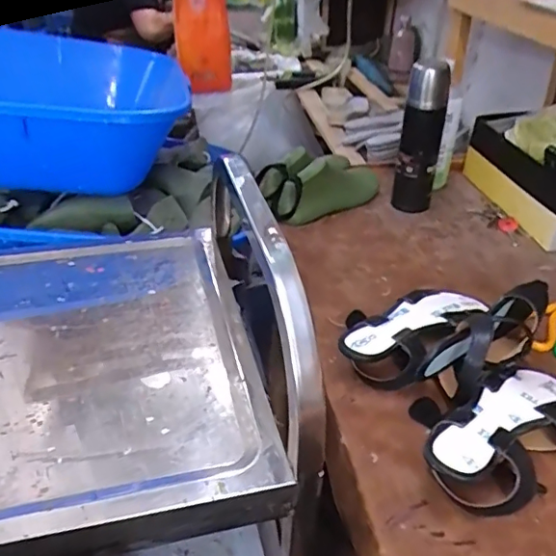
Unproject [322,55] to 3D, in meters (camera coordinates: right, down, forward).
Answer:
(0.174, -0.872, 2.148)

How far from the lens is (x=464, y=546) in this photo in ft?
1.49

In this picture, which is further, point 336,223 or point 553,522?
point 336,223

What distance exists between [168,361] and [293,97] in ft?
4.86

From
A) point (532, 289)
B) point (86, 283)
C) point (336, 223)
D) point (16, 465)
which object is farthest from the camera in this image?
point (336, 223)

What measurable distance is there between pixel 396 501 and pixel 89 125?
0.71 metres

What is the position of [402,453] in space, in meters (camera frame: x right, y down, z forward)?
(0.124, 0.175, 0.538)

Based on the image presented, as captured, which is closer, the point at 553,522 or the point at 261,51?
the point at 553,522

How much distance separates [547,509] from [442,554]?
4.45 inches

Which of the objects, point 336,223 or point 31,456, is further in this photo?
point 336,223

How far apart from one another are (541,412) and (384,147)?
2.695 feet

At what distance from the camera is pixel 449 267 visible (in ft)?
2.68

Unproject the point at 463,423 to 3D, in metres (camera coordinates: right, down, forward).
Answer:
(0.171, 0.135, 0.502)

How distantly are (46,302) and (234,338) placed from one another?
265 mm

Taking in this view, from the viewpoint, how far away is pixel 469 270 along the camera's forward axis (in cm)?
81.0

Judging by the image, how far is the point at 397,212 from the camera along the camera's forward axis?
973 mm

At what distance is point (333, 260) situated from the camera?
85.1 cm

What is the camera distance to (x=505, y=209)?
976mm

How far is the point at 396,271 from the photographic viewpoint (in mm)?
817

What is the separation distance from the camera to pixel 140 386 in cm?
56.1

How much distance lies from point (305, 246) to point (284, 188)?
0.11 m

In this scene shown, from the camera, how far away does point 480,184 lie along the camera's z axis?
3.411 feet

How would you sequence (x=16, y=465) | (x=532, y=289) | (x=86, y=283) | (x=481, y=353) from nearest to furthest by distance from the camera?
1. (x=16, y=465)
2. (x=481, y=353)
3. (x=532, y=289)
4. (x=86, y=283)
